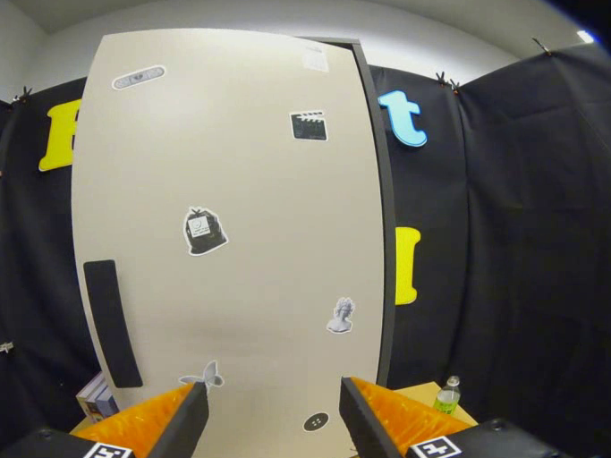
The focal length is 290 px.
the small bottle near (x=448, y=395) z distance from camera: 19.5 inches
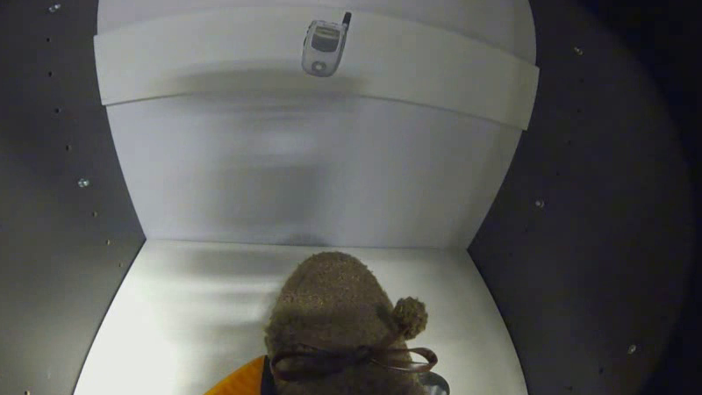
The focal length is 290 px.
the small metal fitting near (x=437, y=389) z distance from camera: 5.7 inches
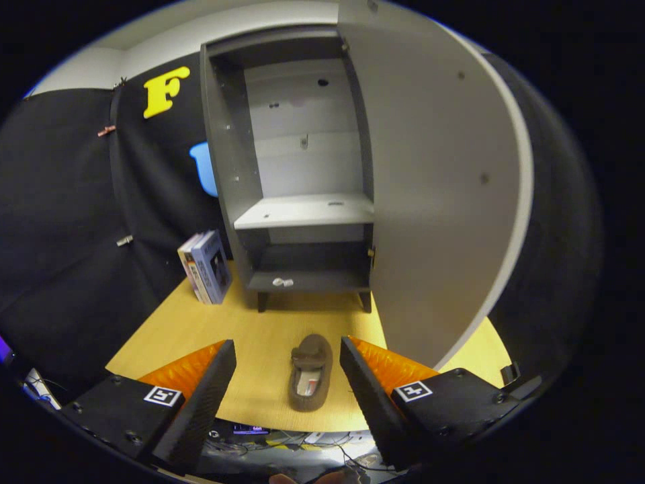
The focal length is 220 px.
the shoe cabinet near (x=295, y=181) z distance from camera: 27.4 inches
